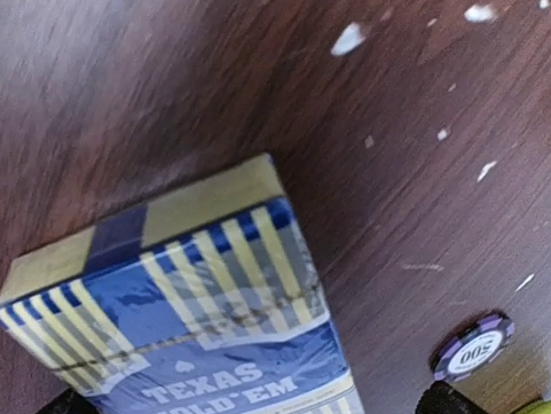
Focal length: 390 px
- From where this photo was taken, how far away is the point at (351, 263)?
- 9.9 centimeters
- Now determine: the point at (492, 314) or the point at (323, 36), which is farther from the camera?
- The point at (492, 314)
- depth of the point at (10, 234)
- 7.5 centimeters
